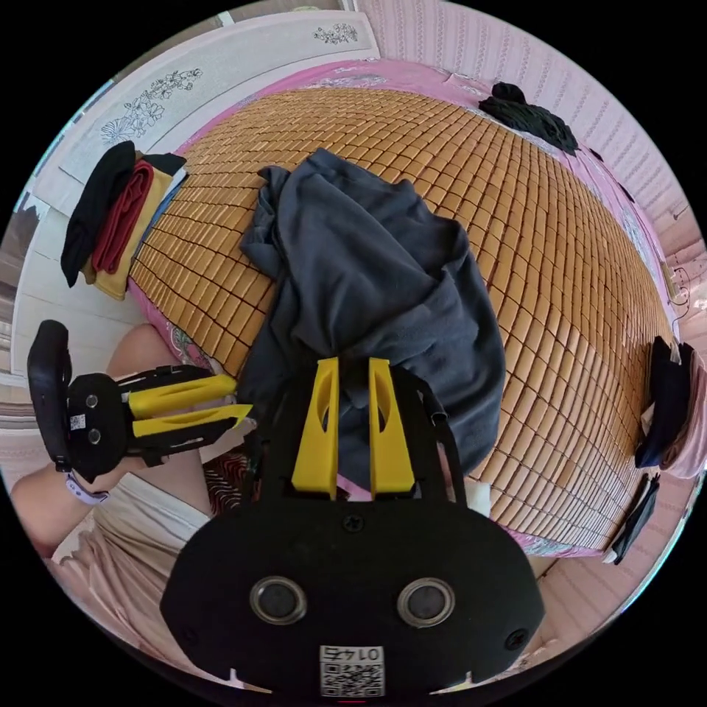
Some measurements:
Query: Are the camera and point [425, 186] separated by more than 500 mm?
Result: nope
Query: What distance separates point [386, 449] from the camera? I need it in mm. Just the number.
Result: 69
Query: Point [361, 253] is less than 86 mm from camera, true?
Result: nope
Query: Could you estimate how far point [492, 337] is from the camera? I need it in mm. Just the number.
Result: 159
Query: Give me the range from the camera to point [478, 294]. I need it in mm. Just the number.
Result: 162
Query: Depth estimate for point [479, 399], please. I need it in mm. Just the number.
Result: 153
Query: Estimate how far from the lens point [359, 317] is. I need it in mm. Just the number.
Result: 163
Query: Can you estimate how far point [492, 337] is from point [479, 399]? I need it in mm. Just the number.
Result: 56
